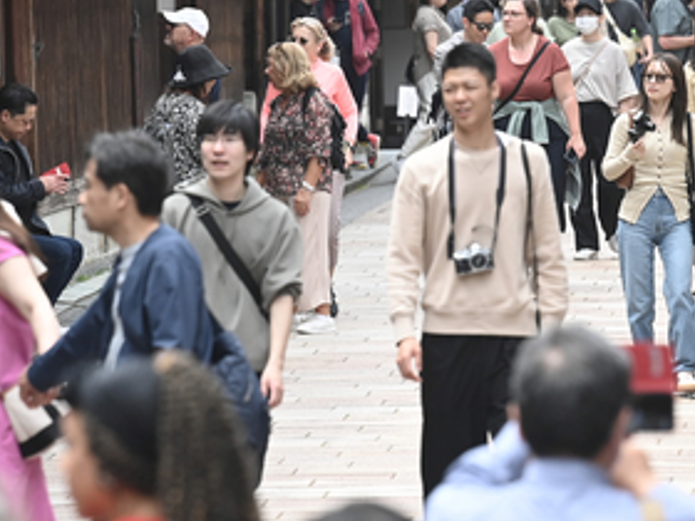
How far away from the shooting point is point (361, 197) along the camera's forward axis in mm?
48075

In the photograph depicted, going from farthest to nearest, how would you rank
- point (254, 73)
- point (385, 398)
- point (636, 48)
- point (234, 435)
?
1. point (254, 73)
2. point (636, 48)
3. point (385, 398)
4. point (234, 435)

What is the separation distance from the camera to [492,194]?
15626 mm

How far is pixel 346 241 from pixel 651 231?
1613 cm

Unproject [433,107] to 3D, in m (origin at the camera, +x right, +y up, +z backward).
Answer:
(0.74, 1.32, -40.12)

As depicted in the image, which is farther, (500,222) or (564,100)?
(564,100)

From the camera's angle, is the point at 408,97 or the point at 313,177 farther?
the point at 408,97

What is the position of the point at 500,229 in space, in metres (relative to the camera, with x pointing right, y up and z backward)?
(0.51, 0.10, -15.57)

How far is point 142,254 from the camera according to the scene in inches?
496

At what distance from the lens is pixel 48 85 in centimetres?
3519

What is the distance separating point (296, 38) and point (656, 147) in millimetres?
7720

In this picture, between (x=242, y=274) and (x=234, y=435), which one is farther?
(x=242, y=274)

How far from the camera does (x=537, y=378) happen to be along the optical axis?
25.9 ft

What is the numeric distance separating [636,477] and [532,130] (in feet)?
71.6

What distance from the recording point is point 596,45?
3456cm

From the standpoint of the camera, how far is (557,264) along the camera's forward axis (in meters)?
15.8

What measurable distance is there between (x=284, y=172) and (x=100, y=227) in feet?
46.8

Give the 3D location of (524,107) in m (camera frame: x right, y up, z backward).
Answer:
(1.14, 0.98, -29.67)

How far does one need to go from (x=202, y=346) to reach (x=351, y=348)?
15.6 meters

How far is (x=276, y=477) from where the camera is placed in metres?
20.9

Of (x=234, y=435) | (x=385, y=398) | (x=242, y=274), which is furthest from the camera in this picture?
(x=385, y=398)

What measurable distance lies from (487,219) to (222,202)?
897 mm

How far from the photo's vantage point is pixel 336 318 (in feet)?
101
